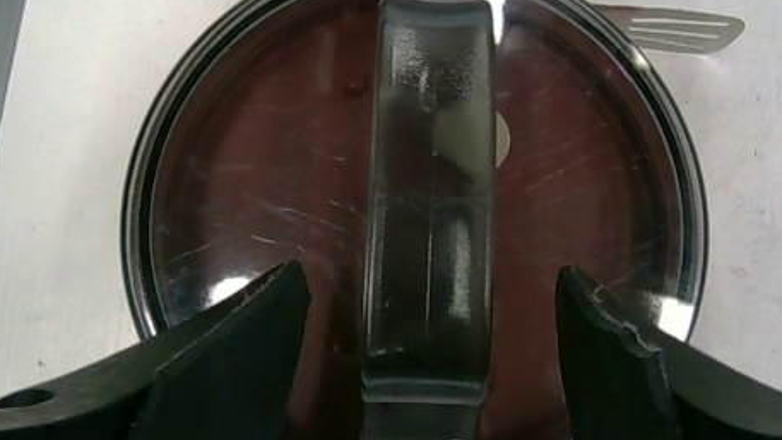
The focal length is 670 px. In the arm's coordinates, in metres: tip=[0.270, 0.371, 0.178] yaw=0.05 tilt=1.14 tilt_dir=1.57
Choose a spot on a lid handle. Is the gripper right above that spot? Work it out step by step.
Lid handle: pixel (432, 178)
Going straight down, the gripper lands at: (429, 281)
Error right in the picture ≈ -0.001 m
Error up in the picture ≈ 0.016 m
Picture right, in the arm's axes = (cos(yaw), sin(yaw)) = (cos(0.05), sin(0.05)) = (0.999, 0.050)
Picture up, in the arm's axes = (-sin(yaw), cos(yaw)) = (-0.050, 0.999)
Move = error right · picture right + error up · picture up = -0.001 · (0.999, 0.050) + 0.016 · (-0.050, 0.999) = (-0.002, 0.016) m
New position = tip + move = (0.270, 0.371) + (-0.002, 0.016) = (0.268, 0.387) m
Distance to move = √((-0.002)² + 0.016²) = 0.016 m
Lined up (within 0.02 m)? 0.016 < 0.02, so yes
